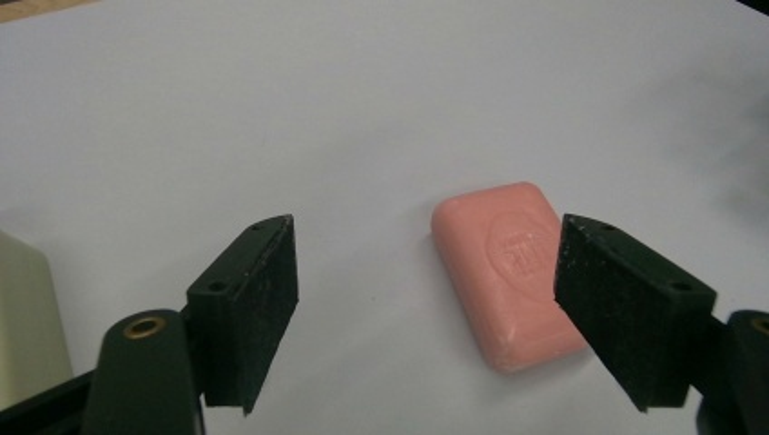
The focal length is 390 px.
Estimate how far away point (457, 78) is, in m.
0.265
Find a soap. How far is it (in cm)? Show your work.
Pixel: (508, 272)
Edge pixels: (484, 191), (536, 365)
Apparent span = √((536 − 484)² + (365 − 191)²) = 182 px
True span ≈ 7.4 cm
Distance = focal length × true span ÷ apparent span = 390 × 7.4 ÷ 182 = 15.9 cm
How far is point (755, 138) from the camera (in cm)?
24.5
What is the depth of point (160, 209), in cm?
19.6
